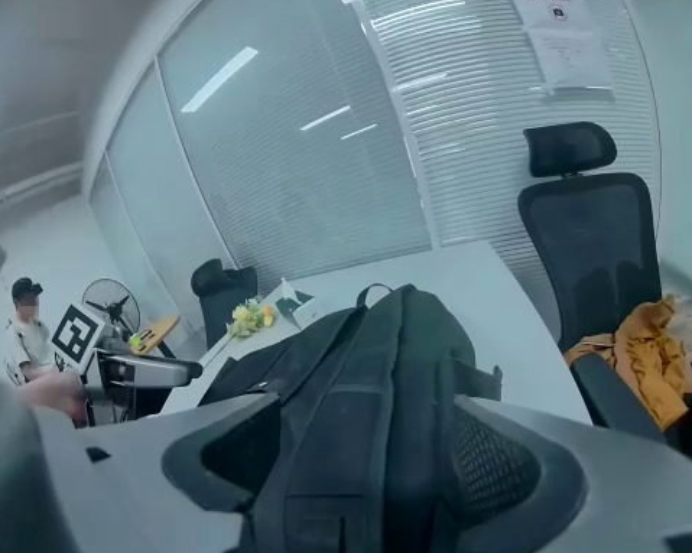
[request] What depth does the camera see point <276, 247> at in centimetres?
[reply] The depth of point <276, 247> is 107.3 centimeters.
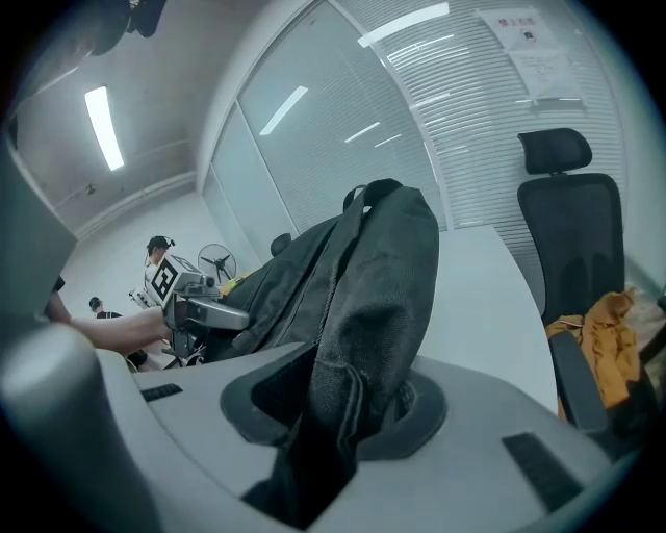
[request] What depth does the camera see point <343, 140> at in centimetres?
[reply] The depth of point <343, 140> is 71.0 centimeters.
